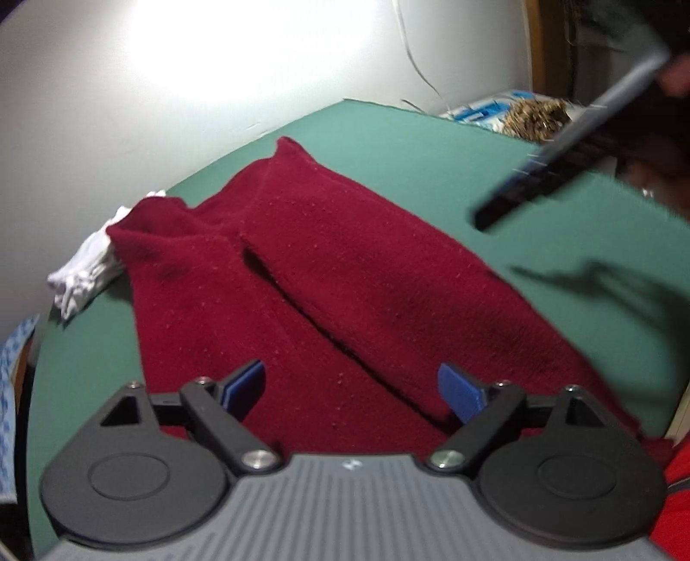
The spot at pixel column 323, row 445 lies at roughly 14.9 centimeters from the camera.
A straight line from the spot at pixel column 560, row 105 to the spot at pixel column 453, row 395 would be 71.4 centimeters long.
In this image, the depth of the spot at pixel column 162, row 117 is roughly 49.6 centimeters.
The front-to-back separation from the spot at pixel column 340, row 355 back to the spot at pixel column 170, row 260 is 9.1 centimeters.
The picture puts the spot at pixel column 537, row 262 at a depth of 22.9 centimeters.
Looking at the spot at pixel column 453, row 395 and the spot at pixel column 560, row 105, the one further back is the spot at pixel column 560, row 105.
